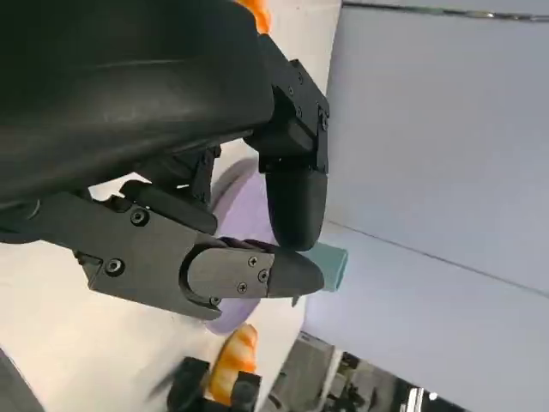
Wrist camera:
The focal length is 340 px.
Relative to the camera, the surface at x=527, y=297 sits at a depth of 22.4 inches.
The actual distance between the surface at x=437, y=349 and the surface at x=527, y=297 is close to 9.3 inches.
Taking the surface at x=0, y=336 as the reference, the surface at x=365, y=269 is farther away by 21.7 inches.
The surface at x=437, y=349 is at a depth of 28.7 inches.
